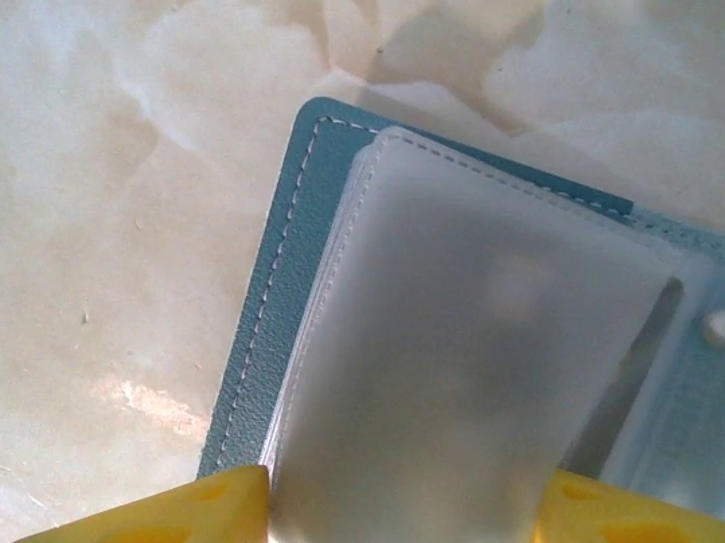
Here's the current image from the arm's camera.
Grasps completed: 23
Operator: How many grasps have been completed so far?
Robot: 23 grasps have been completed.
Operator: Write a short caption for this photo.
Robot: A teal card holder with clear plastic sleeves lies open on a marbled surface.
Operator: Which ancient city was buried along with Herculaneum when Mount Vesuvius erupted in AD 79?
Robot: Pompeii
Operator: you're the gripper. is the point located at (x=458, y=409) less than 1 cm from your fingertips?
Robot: No
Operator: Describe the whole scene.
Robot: A teal, leather-look holder lies open on a shiny beige surface with a marbled pattern, its translucent sleeves facing up. Two yellow gripper fingers reach in from the bottom corners, and a small whitish round thing is partly visible at the right edge.
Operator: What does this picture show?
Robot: It shows an open teal holder with stitched edges and a stack of translucent plastic sleeves, seen from above between two yellow gripper fingers.
